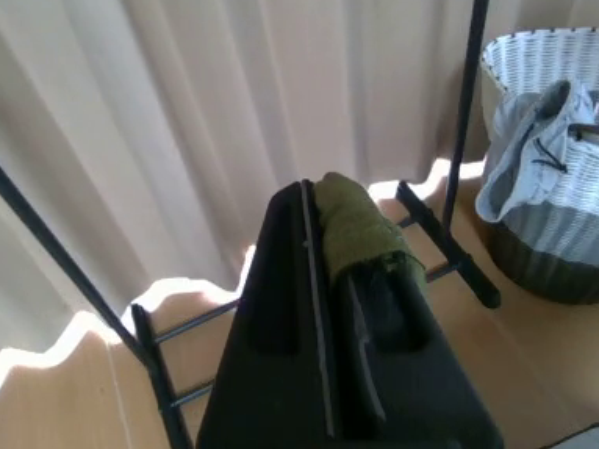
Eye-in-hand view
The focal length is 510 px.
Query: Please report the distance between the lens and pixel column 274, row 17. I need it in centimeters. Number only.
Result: 83.2
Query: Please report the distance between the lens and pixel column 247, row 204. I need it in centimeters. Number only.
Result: 112.1
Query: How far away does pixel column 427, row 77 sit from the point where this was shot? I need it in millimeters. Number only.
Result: 1084
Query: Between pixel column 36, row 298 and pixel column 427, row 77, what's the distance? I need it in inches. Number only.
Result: 37.5
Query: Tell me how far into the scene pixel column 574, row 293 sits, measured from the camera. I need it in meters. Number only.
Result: 1.100
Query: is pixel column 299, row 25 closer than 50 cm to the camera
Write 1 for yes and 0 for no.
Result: 0
